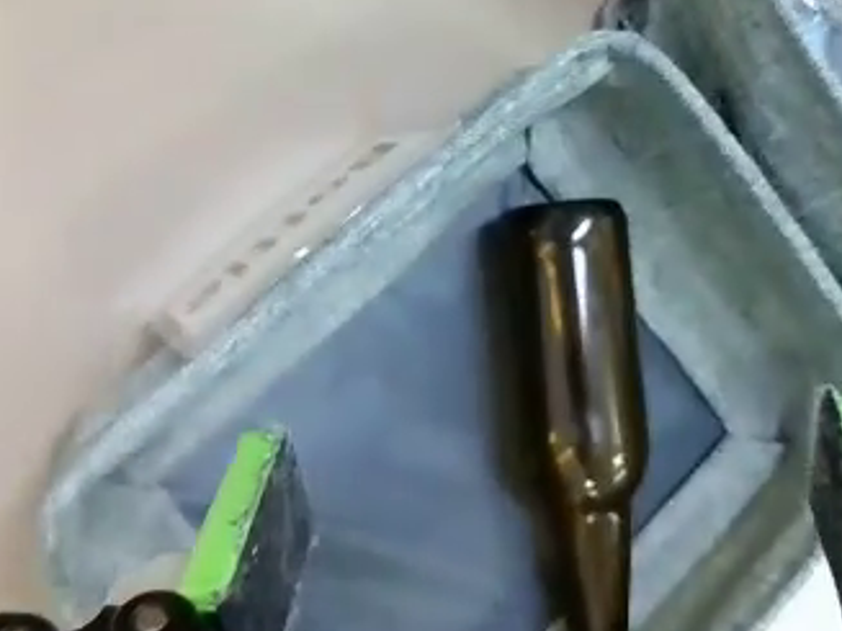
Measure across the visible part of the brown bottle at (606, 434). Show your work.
True span ≈ 4.1 cm
Opposite edges: (543, 441), (645, 430)
Apparent span = √((645 - 543)² + (441 - 430)²) = 103 px
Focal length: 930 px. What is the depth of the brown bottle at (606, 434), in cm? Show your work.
Depth = focal length · true span / apparent span = 930 · 4.1 / 103 = 37.0 cm
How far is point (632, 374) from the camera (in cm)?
35.0
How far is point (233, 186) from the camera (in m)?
0.38
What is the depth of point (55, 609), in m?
0.33
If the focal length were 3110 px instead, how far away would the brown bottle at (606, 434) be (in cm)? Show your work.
Depth = focal length · true span / apparent span = 3110 · 4.1 / 103 = 123.8 cm
